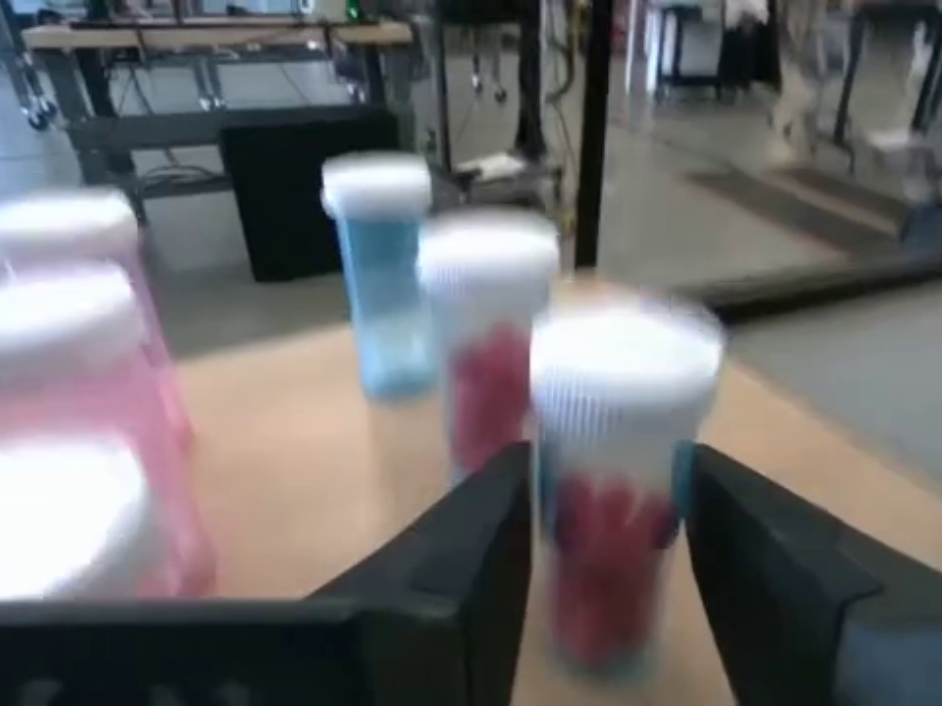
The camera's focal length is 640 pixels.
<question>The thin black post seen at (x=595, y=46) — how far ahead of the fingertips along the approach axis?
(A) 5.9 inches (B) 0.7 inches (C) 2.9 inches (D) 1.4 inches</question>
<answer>A</answer>
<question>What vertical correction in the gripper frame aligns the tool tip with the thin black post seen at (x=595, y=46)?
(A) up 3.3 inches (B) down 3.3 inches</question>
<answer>A</answer>
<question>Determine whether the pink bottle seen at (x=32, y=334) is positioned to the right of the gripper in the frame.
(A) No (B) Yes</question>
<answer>A</answer>
